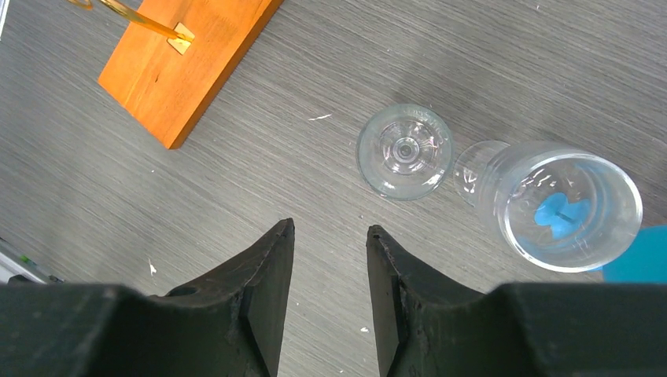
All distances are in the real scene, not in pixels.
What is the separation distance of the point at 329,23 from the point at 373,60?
5.9 centimetres

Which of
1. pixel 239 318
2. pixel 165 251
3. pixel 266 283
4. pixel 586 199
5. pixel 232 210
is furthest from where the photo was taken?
pixel 165 251

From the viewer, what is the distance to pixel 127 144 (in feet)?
1.366

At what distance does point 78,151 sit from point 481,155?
0.485 m

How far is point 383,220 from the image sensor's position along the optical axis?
0.361 metres

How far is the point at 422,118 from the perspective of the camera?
0.236 m

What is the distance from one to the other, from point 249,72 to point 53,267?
15.60 inches

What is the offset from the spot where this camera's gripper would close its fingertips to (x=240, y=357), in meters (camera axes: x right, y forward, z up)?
(-0.016, -0.082, -0.017)

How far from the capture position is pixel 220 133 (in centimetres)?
38.7

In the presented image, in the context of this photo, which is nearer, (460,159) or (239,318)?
(239,318)

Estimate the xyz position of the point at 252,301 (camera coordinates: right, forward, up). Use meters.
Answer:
(-0.018, 0.073, -0.024)

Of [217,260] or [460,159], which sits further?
[217,260]

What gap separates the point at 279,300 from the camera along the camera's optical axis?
0.110m

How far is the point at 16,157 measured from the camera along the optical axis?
0.457 m

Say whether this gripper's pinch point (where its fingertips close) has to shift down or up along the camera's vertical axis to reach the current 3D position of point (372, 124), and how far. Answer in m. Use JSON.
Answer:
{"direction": "up", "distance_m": 0.062}

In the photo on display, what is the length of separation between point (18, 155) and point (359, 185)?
0.467 meters

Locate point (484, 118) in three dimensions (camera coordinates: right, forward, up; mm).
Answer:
(143, 326, 69)

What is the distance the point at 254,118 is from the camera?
376 mm

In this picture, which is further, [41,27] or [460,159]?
[41,27]

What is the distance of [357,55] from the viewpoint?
1.123ft

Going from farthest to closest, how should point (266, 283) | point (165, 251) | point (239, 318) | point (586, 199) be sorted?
point (165, 251) > point (586, 199) > point (266, 283) > point (239, 318)

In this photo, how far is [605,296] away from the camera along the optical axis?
3.3cm

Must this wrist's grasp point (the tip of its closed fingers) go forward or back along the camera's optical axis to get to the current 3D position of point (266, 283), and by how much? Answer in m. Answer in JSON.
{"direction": "back", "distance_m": 0.062}

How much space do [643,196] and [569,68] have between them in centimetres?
13.5

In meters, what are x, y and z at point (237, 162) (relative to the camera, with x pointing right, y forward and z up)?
(-0.112, 0.388, 0.031)

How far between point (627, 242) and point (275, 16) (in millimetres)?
348

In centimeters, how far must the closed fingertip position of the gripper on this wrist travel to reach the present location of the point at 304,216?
23.3
